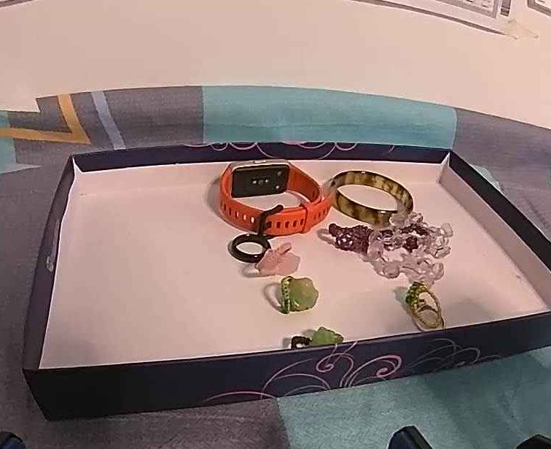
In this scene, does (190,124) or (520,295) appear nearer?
(520,295)

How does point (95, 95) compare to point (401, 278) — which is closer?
point (401, 278)

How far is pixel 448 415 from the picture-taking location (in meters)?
0.18

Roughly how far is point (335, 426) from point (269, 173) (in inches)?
6.97

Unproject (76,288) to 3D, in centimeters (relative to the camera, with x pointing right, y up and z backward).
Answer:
(-10.1, -3.1, -21.0)

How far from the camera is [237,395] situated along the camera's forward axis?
0.17m

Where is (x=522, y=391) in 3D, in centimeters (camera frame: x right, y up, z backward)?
(12.8, -7.6, -19.1)

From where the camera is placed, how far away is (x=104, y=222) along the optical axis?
0.26 meters

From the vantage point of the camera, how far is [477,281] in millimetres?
260

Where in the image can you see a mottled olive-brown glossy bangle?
[369,195]

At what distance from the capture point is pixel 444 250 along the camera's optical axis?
271 millimetres

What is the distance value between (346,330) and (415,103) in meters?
0.30

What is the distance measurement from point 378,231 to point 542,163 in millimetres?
352

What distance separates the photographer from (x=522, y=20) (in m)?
0.40

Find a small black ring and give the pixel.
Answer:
[248,248]

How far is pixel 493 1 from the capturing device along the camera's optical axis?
38.6cm

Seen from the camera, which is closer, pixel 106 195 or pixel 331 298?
pixel 331 298

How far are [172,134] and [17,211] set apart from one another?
153mm

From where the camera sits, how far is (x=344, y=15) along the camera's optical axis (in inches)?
14.78

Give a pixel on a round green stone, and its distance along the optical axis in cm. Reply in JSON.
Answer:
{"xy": [296, 296], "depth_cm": 21.4}
